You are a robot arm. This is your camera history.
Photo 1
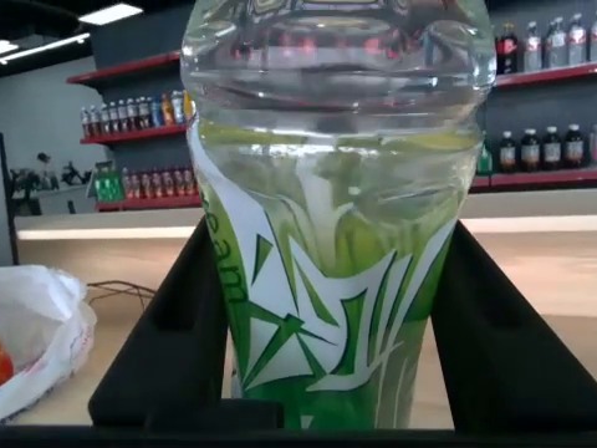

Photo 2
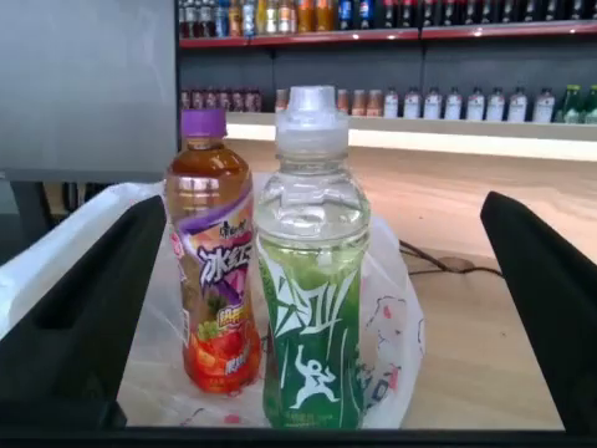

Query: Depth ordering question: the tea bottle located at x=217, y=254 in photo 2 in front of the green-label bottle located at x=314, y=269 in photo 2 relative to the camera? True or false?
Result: false
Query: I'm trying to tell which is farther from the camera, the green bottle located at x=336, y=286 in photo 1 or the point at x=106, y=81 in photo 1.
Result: the point at x=106, y=81 in photo 1
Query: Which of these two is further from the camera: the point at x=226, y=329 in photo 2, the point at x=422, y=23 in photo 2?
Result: the point at x=422, y=23 in photo 2
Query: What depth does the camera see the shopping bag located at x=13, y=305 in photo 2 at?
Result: ~0.25 metres
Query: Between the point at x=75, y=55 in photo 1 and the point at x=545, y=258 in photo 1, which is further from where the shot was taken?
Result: the point at x=75, y=55 in photo 1
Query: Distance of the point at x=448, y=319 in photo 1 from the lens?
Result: ~0.10 metres
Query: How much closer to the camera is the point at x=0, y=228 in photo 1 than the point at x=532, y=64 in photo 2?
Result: 0.80 metres
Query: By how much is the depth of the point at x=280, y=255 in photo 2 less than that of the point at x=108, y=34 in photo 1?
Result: 1.97 metres
